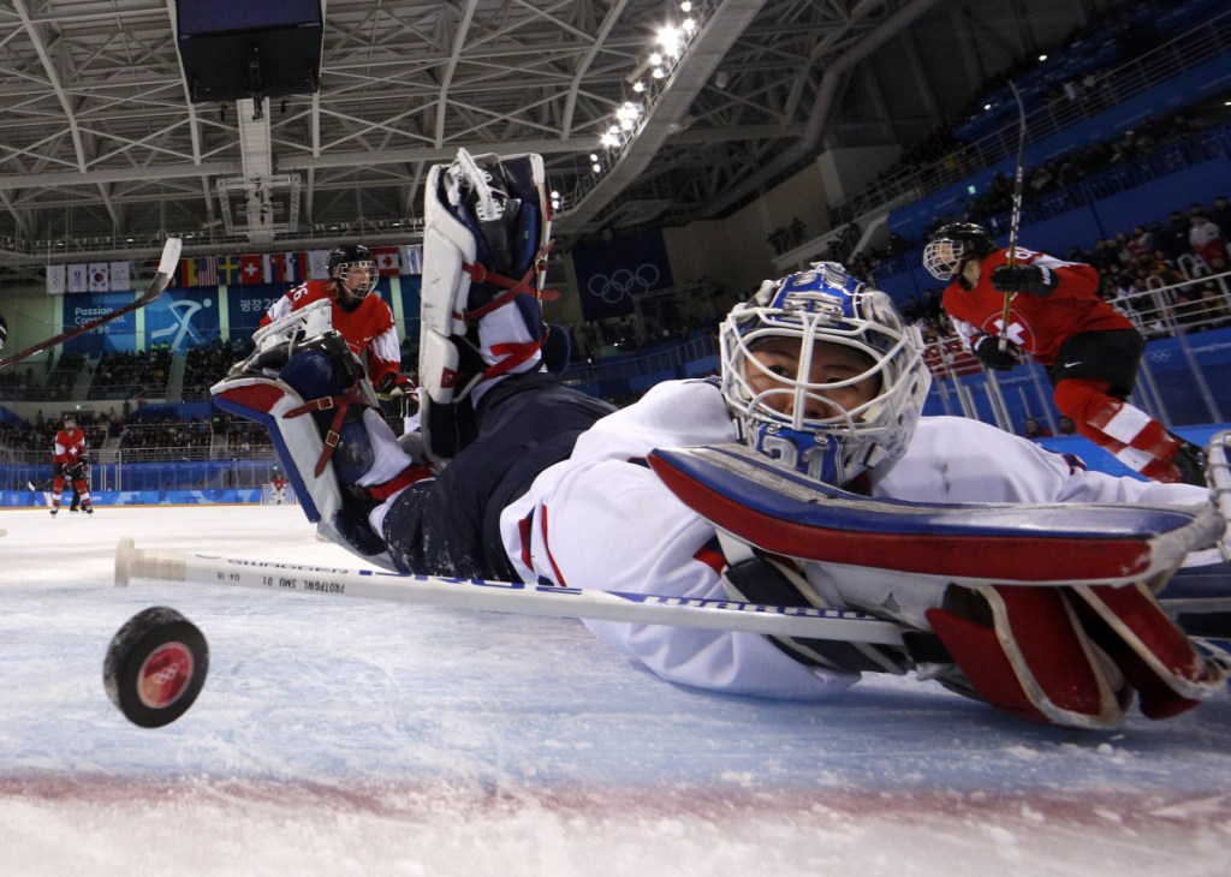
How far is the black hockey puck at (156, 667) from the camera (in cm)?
73.0
